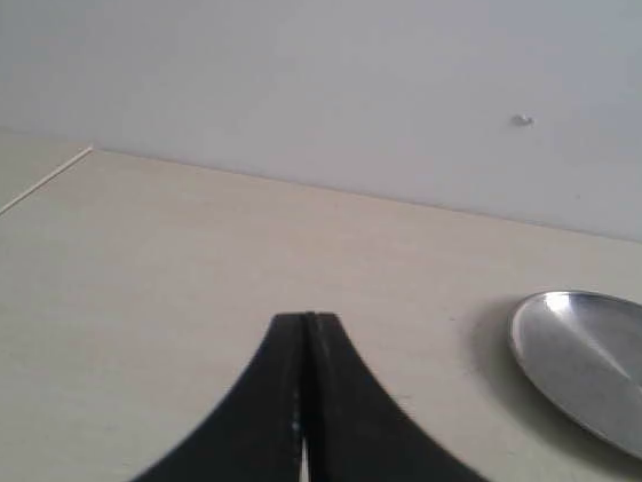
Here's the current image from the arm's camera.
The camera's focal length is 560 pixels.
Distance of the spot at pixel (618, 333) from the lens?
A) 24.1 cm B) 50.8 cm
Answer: B) 50.8 cm
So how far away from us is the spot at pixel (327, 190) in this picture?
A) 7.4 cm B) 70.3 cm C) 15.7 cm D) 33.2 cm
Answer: B) 70.3 cm
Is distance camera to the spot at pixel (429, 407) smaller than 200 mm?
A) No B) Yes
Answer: A) No
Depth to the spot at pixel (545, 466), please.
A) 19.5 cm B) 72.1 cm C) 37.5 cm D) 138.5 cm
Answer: C) 37.5 cm
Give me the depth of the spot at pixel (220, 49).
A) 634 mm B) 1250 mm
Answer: A) 634 mm
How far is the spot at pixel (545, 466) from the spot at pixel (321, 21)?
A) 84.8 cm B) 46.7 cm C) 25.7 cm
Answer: B) 46.7 cm
